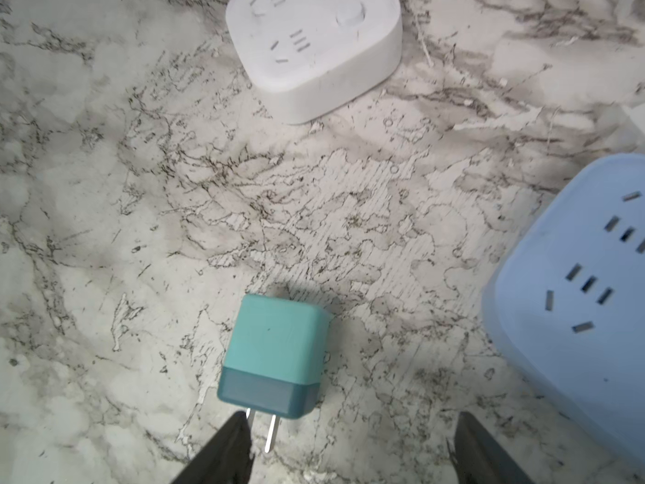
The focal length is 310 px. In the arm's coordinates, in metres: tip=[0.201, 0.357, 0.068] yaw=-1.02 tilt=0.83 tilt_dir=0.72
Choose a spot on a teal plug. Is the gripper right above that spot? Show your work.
Teal plug: at (273, 362)
Where the gripper would land: (380, 414)
Offset right in the image ≈ -0.043 m
Offset up in the image ≈ 0.020 m
Image right, in the arm's axes = (cos(yaw), sin(yaw)) = (cos(-1.02), sin(-1.02)) = (0.523, -0.852)
Image up, in the arm's axes = (-sin(yaw), cos(yaw)) = (0.852, 0.523)
Move = offset right · image right + offset up · image up = -0.043 · (0.523, -0.852) + 0.020 · (0.852, 0.523) = (-0.005, 0.047) m
Goal = tip + move = (0.201, 0.357) + (-0.005, 0.047) = (0.196, 0.404) m
Distance to move = √((-0.005)² + 0.047²) = 0.047 m
Lined up (within 0.02 m)? 0.047 ≥ 0.02, so no
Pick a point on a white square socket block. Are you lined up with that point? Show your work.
White square socket block: at (317, 41)
Where the gripper would land: (380, 414)
Offset right in the image ≈ -0.029 m
Offset up in the image ≈ 0.187 m
Image right, in the arm's axes = (cos(yaw), sin(yaw)) = (cos(-1.02), sin(-1.02)) = (0.523, -0.852)
Image up, in the arm's axes = (-sin(yaw), cos(yaw)) = (0.852, 0.523)
Move = offset right · image right + offset up · image up = -0.029 · (0.523, -0.852) + 0.187 · (0.852, 0.523) = (0.144, 0.123) m
Goal = tip + move = (0.201, 0.357) + (0.144, 0.123) = (0.345, 0.480) m
Distance to move = √(0.144² + 0.123²) = 0.189 m
Lined up (within 0.02 m)? 0.189 ≥ 0.02, so no
